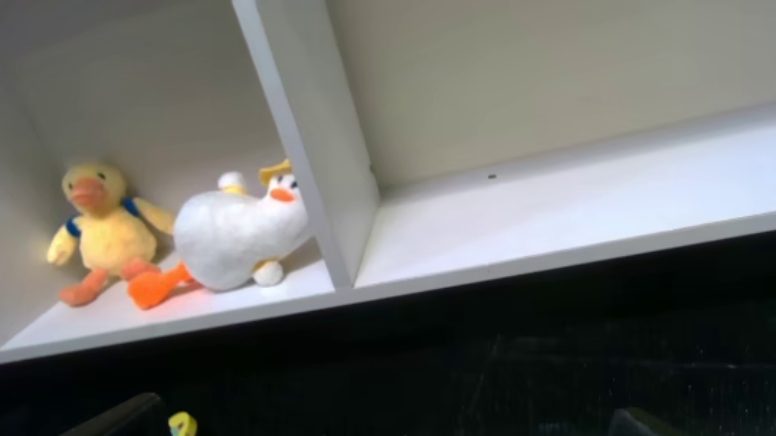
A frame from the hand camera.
### Would telling the robot to swing its gripper rightward in the camera frame send it toward it or away from it, with respect to the yellow plush duck seen at (115, 239)? Format: JSON
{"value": "away from it"}

### If the gripper needs to reach the white plush duck seen at (238, 232), does it go left or right from the camera's viewpoint? Format: JSON
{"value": "left"}

### If the white plush duck seen at (238, 232) were nudged slightly leftward in the image, would it get farther sideways from the yellow plush duck seen at (115, 239)? Format: JSON
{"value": "no"}

